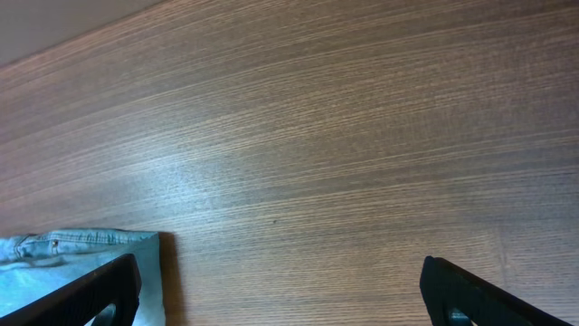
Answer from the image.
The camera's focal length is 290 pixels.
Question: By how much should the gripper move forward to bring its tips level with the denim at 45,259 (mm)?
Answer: The approach depth from the fingertips to the denim at 45,259 is about 186 mm.

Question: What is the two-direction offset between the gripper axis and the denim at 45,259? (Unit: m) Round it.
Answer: The alignment correction needed for the denim at 45,259 in the tool frame is 0.28 m to the left and 0.17 m down.

